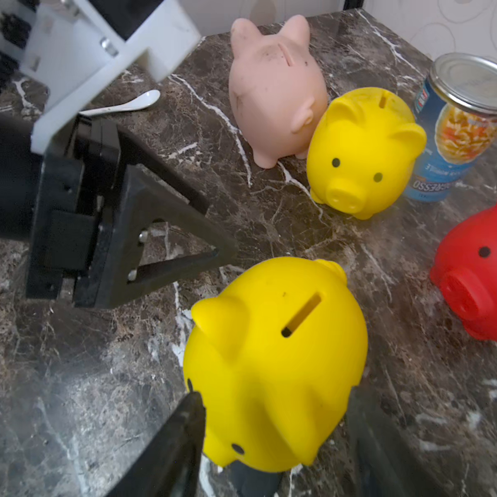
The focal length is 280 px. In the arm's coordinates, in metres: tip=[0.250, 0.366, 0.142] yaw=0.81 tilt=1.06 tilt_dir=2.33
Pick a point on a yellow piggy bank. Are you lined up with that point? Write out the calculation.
Yellow piggy bank: pixel (278, 340)
Going straight down, the gripper lands at: (271, 413)
Error right in the picture ≈ 0.001 m
Error up in the picture ≈ 0.028 m
Picture right, in the arm's axes = (cos(yaw), sin(yaw)) = (cos(0.81), sin(0.81)) = (0.689, 0.724)
Picture up, in the arm's axes = (-sin(yaw), cos(yaw)) = (-0.724, 0.689)
Move = error right × picture right + error up × picture up = 0.001 × (0.689, 0.724) + 0.028 × (-0.724, 0.689) = (-0.020, 0.020) m
Target = tip + move = (0.250, 0.366) + (-0.020, 0.020) = (0.230, 0.386) m
Distance to move = √((-0.020)² + 0.020²) = 0.028 m
Lined up (within 0.02 m)? 0.028 ≥ 0.02, so no
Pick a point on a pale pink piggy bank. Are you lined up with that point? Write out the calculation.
Pale pink piggy bank: pixel (278, 90)
Going straight down, the gripper lands at: (271, 413)
Error right in the picture ≈ 0.002 m
Error up in the picture ≈ 0.244 m
Picture right, in the arm's axes = (cos(yaw), sin(yaw)) = (cos(0.81), sin(0.81)) = (0.689, 0.724)
Picture up, in the arm's axes = (-sin(yaw), cos(yaw)) = (-0.724, 0.689)
Move = error right × picture right + error up × picture up = 0.002 × (0.689, 0.724) + 0.244 × (-0.724, 0.689) = (-0.175, 0.170) m
Target = tip + move = (0.250, 0.366) + (-0.175, 0.170) = (0.075, 0.536) m
Distance to move = √((-0.175)² + 0.170²) = 0.244 m
Lined up (within 0.02 m)? 0.244 ≥ 0.02, so no
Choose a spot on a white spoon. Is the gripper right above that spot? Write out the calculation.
White spoon: pixel (148, 97)
Going straight down, the gripper lands at: (271, 413)
Error right in the picture ≈ -0.159 m
Error up in the picture ≈ 0.334 m
Picture right, in the arm's axes = (cos(yaw), sin(yaw)) = (cos(0.81), sin(0.81)) = (0.689, 0.724)
Picture up, in the arm's axes = (-sin(yaw), cos(yaw)) = (-0.724, 0.689)
Move = error right × picture right + error up × picture up = -0.159 × (0.689, 0.724) + 0.334 × (-0.724, 0.689) = (-0.351, 0.115) m
Target = tip + move = (0.250, 0.366) + (-0.351, 0.115) = (-0.101, 0.481) m
Distance to move = √((-0.351)² + 0.115²) = 0.369 m
Lined up (within 0.02 m)? 0.369 ≥ 0.02, so no
